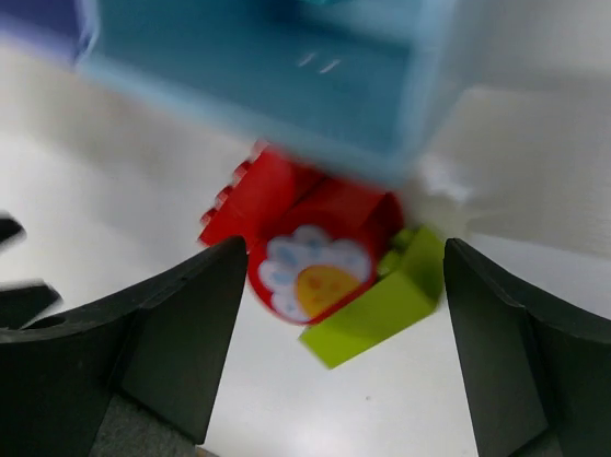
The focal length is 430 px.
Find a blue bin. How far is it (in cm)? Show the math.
Pixel: (348, 80)
Endpoints: (83, 57), (475, 57)
Span in the image = 475 − 83 = 392 px
Actual span ≈ 10.4 cm
Depth = focal length × actual span / span in the image = 430 × 10.4 / 392 = 11.4 cm
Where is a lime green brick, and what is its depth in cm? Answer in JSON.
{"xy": [405, 297], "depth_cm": 14.3}
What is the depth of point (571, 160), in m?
0.132
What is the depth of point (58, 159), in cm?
24.2
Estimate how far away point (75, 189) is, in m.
0.249
